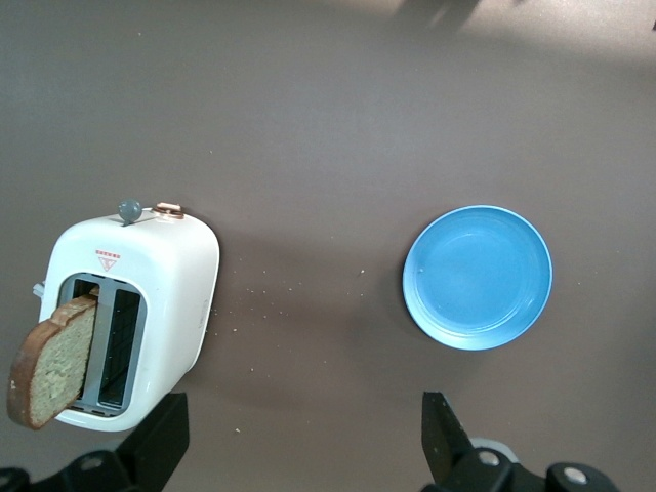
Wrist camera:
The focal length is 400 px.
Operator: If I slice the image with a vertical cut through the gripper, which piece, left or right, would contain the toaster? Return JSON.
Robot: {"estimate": "left"}
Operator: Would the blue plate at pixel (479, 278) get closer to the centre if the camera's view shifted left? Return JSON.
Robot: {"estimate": "no"}
